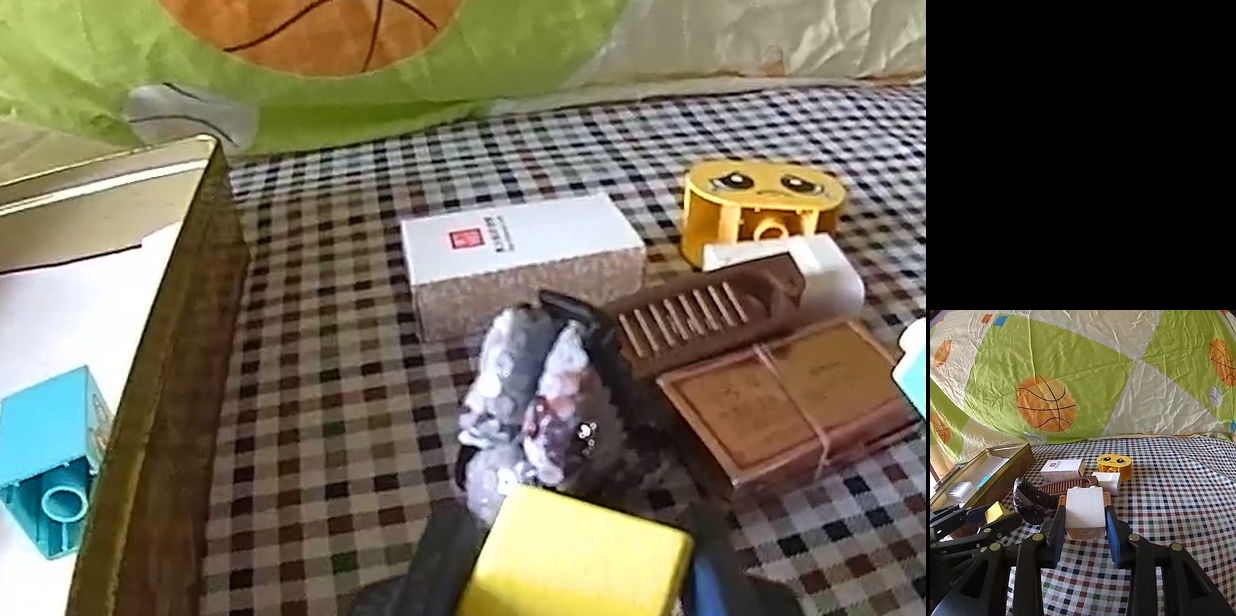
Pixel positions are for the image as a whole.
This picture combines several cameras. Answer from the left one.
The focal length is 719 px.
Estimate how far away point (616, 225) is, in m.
0.246
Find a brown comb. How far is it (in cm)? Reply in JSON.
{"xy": [710, 310], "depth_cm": 20.8}
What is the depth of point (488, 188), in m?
0.316
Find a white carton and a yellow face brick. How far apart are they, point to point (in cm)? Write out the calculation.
White carton: pixel (517, 263), depth ≈ 22.8 cm
Yellow face brick: pixel (762, 211), depth ≈ 25.5 cm
Difference across the image ≈ 9.1 cm
Depth difference = 25.5 - 22.8 = 2.7 cm
Straight-line distance = sqrt(difference across the image^2 + depth difference^2) = sqrt(9.1^2 + 2.7^2) = 9.5 cm
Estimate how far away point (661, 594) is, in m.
0.097
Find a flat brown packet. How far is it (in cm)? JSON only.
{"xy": [786, 404], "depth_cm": 19.1}
